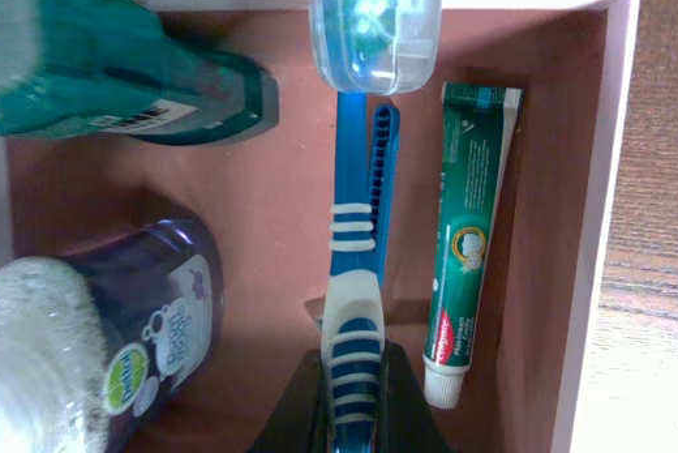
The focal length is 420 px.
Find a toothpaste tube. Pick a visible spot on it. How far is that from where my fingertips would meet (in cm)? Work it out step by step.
Where the fingertips would meet: at (333, 372), depth ≈ 9.5 cm
Toothpaste tube: at (481, 107), depth ≈ 18.2 cm
Ahead = object depth - fingertip depth = 18.2 - 9.5 = 8.7 cm
Right of the fingertips ≈ 6.4 cm
Down from the fingertips ≈ -8.2 cm
Straight-line distance = √(ahead² + right² + down²) = √(8.7² + 6.4² + (-8.2)²) = 13.6 cm
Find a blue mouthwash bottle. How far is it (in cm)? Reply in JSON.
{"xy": [52, 62], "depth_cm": 8.5}
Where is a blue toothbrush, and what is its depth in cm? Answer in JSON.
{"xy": [353, 313], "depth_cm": 8.9}
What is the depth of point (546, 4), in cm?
11.2
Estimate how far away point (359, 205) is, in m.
0.091
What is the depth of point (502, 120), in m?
0.182
